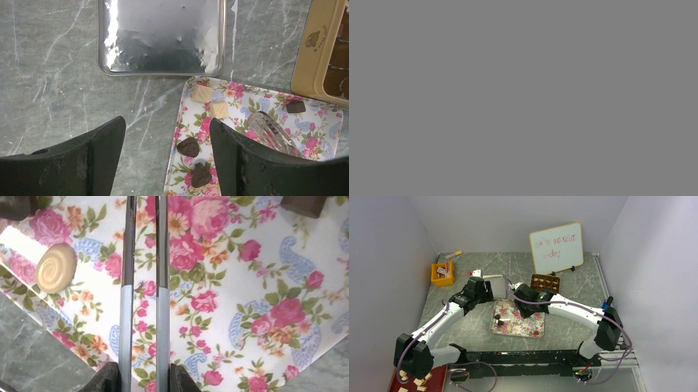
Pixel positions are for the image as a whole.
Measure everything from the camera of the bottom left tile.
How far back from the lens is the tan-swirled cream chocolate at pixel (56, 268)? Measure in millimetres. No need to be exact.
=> I'd say 243mm.
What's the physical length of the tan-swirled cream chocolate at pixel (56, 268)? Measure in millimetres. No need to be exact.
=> I make the tan-swirled cream chocolate at pixel (56, 268) about 38mm.
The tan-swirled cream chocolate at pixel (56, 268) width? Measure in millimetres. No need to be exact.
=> 26mm wide.
